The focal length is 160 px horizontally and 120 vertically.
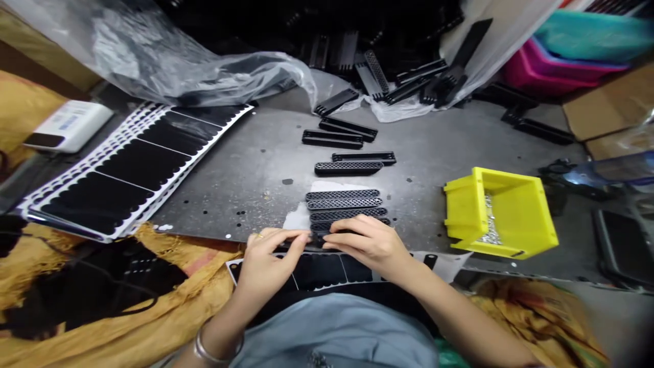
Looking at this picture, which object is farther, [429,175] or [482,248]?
[429,175]

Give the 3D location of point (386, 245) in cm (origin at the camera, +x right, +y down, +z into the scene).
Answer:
(7.8, 9.4, 19.2)

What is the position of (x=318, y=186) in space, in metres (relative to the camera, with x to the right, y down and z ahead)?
(-0.006, 0.002, 0.327)

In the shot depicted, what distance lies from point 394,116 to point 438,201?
28.6 centimetres

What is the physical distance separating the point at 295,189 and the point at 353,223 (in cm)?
15.0

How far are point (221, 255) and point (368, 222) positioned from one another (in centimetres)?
33.6

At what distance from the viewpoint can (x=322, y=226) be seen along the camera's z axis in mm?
266

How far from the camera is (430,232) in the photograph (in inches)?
12.10

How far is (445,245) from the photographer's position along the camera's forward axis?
30.2 cm

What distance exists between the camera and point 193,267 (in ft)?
1.06

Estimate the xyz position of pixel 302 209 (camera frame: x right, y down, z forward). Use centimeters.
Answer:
(-3.5, 6.2, 30.8)

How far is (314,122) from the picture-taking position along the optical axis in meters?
0.39

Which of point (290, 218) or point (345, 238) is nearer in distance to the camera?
point (345, 238)

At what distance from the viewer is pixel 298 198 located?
31.7 centimetres

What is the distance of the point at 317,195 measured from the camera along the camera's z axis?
0.29 m

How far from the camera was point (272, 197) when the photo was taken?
12.42 inches

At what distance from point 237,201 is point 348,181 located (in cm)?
22.3

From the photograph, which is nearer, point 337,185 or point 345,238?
point 345,238

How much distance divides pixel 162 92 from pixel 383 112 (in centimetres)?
46.6

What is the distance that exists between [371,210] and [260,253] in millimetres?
190

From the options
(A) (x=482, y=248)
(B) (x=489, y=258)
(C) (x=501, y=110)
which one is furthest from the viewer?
(C) (x=501, y=110)

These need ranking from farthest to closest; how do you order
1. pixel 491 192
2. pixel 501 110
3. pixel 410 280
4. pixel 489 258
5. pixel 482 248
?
pixel 501 110, pixel 491 192, pixel 489 258, pixel 482 248, pixel 410 280

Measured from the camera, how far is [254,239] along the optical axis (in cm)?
25.7
